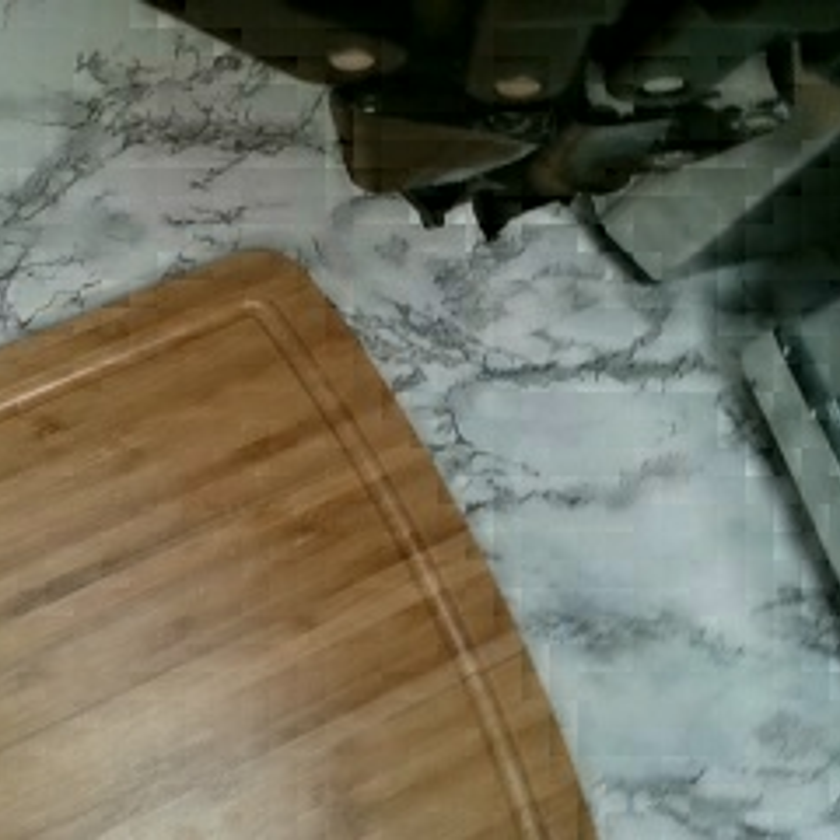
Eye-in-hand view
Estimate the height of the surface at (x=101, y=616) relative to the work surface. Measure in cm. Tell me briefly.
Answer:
It's 1.8 centimeters up.
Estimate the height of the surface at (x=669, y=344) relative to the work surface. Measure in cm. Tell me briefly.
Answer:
Its height is 0.0 centimeters.
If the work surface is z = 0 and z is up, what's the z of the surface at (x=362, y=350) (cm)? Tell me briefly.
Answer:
It's 1.9 centimeters up.
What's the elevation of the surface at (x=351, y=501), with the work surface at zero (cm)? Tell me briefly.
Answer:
Its height is 1.9 centimeters.
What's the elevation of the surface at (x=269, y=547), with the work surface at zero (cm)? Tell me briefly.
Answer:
Its height is 1.8 centimeters.
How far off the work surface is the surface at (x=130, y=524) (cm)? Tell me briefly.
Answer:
It's 1.8 centimeters up.
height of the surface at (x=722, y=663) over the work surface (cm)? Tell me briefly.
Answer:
Its height is 0.0 centimeters.
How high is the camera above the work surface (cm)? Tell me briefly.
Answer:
It's 38.3 centimeters up.
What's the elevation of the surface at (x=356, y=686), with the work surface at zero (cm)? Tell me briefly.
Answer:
It's 1.7 centimeters up.
